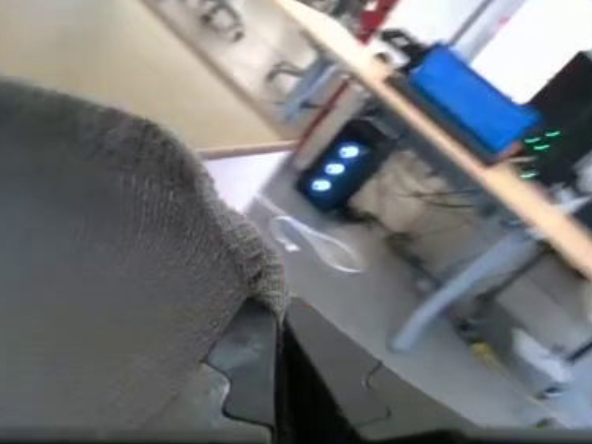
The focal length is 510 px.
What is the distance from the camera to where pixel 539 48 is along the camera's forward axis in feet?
10.990

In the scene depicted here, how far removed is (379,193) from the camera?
3.464 meters

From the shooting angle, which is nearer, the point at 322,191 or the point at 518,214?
the point at 518,214

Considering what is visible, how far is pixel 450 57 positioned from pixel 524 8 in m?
1.388

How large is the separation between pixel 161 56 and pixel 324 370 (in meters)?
0.478

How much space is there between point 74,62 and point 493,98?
2.115m

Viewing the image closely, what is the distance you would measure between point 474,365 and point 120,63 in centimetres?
260.7

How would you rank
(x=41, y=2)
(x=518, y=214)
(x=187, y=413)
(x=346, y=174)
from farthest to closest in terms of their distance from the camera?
(x=346, y=174), (x=518, y=214), (x=41, y=2), (x=187, y=413)

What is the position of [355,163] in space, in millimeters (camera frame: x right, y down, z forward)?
(303, -305, 2783)

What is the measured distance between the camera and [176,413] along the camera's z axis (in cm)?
5.8

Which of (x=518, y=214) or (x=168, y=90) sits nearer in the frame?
(x=168, y=90)

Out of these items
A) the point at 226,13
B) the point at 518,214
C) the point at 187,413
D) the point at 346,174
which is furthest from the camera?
the point at 226,13

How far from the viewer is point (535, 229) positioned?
207.9cm

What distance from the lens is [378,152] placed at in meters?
2.828

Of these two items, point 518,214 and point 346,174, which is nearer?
point 518,214

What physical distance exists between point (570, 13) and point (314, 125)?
1671 millimetres

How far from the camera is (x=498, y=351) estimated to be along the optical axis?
2.831m

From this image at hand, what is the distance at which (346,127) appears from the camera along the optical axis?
2.793 m

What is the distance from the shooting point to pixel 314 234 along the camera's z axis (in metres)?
2.715

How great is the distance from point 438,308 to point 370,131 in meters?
0.960

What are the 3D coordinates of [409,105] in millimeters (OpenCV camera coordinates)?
(457, -479, 2209)

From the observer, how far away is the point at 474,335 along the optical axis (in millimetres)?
2819

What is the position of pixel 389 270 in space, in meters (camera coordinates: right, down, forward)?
(0.512, 0.278, 2.989)
